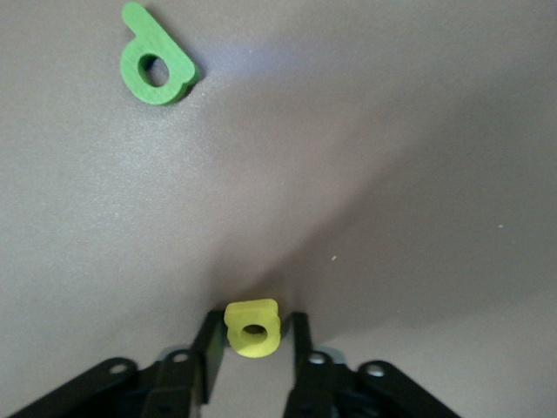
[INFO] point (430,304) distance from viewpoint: 15cm
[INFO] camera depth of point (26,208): 15cm
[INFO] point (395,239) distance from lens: 15cm
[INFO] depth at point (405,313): 15cm
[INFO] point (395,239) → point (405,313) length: 4cm
